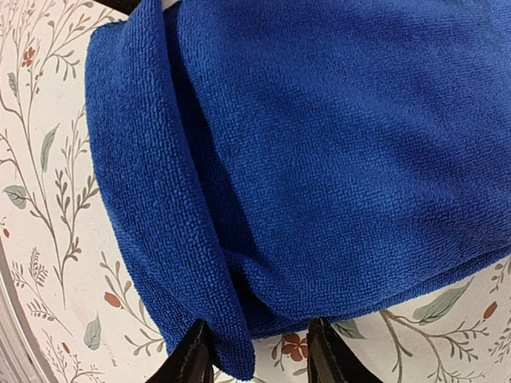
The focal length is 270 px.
From where the picture was taken, the cloth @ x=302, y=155 is about 9cm away.
In the gripper frame, the vertical correction needed to align with the cloth is 6cm up.
With respect to the fingers, the cloth is located on the right.
